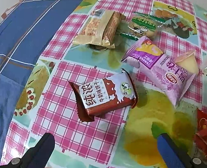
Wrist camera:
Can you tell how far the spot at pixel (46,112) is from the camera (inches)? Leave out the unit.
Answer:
6.7
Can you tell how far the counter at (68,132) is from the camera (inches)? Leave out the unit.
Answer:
6.2
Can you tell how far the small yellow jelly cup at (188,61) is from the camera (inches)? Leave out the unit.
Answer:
6.1
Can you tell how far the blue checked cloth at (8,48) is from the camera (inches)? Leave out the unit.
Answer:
9.2
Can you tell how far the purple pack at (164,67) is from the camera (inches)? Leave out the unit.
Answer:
5.9
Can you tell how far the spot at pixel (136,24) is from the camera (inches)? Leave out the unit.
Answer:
8.0
